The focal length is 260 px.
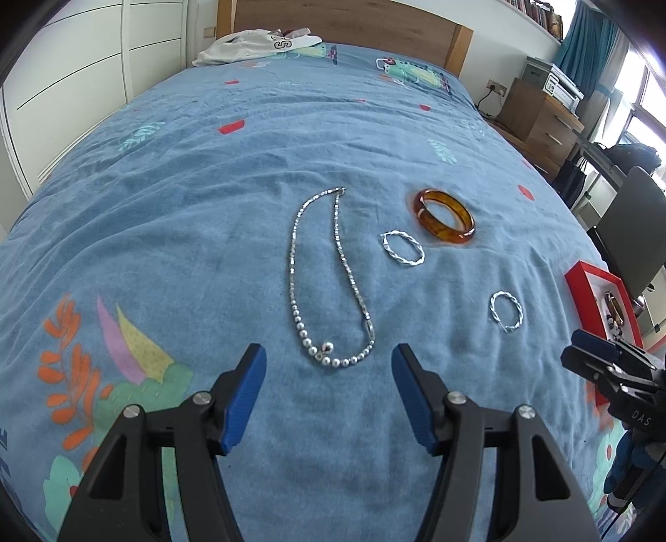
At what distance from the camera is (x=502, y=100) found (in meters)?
1.203

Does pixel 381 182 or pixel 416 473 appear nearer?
pixel 416 473

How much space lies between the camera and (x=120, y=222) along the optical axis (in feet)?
0.604

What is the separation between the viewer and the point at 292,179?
24.7 cm

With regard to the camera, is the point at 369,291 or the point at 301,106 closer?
the point at 369,291

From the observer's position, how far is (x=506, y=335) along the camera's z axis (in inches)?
7.10

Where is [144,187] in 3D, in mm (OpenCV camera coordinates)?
(-205, -103, 215)

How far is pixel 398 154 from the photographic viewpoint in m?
0.319

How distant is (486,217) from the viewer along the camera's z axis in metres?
0.274

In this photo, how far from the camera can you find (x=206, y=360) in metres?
0.144

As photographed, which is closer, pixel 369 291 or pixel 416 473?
pixel 416 473

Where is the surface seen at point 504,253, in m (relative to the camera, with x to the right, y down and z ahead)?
(0.195, -0.030, 0.237)

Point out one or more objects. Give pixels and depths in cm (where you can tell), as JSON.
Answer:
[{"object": "silver bead necklace", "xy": [328, 284]}, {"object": "dark chair", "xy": [632, 225]}, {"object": "bed", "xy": [166, 200], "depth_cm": 20.7}, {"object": "wooden dresser", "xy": [537, 121]}, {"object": "amber bangle", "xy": [444, 216]}]

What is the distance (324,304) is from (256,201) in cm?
11.9

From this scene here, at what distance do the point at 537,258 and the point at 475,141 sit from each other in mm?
414

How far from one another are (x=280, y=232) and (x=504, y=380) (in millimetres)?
221

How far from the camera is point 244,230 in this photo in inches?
7.88

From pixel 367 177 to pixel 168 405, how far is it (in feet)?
0.913
